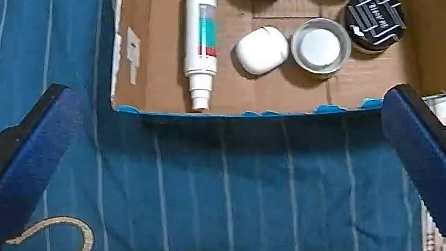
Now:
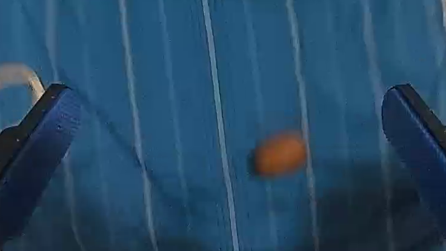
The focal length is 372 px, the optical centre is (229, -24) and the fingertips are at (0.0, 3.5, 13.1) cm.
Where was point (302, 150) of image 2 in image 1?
out of view
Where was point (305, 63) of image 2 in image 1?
[301, 231]
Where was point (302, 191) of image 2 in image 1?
out of view
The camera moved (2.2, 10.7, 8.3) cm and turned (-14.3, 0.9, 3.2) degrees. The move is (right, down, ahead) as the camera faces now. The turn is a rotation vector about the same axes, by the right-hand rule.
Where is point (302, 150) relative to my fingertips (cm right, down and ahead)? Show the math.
Match in image 1: out of view, so can't triangulate
Depth ≈ 26.7 cm
Right of the camera ≈ 5.7 cm
Down from the camera ≈ 13.7 cm
From the fingertips = (right, down, depth) − fingertips = (5.7, 13.7, 26.7) − (0.0, 3.5, 13.1) = (5.7, 10.2, 13.6) cm
Is that point where the fingertips would close? no
